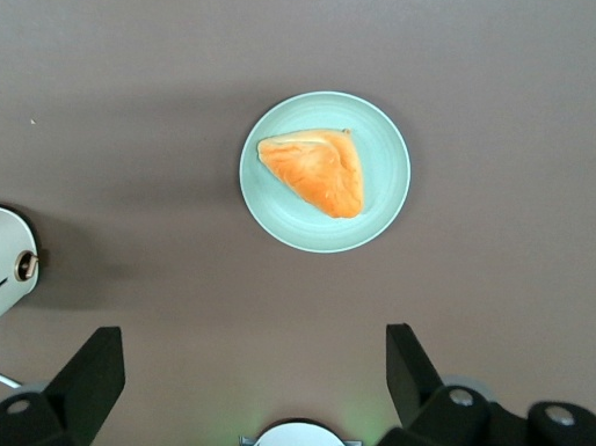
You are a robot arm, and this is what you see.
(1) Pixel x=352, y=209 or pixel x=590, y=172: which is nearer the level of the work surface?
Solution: Pixel x=590, y=172
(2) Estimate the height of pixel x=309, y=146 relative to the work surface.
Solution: 3.1 cm
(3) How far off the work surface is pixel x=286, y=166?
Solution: 3.9 cm
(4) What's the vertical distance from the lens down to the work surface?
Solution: 52.4 cm
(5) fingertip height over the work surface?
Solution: 39.2 cm
